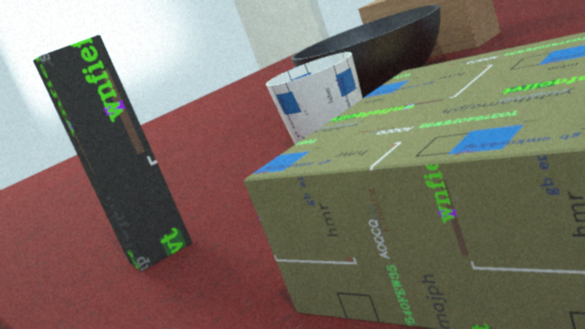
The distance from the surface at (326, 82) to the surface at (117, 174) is 197 millimetres.
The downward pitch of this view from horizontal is 15 degrees.
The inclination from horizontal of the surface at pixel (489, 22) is 90 degrees.
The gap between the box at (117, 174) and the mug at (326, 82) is 142 millimetres.
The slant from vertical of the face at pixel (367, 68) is 29 degrees.
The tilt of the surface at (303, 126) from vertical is 6 degrees.
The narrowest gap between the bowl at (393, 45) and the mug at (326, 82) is 35 millimetres.
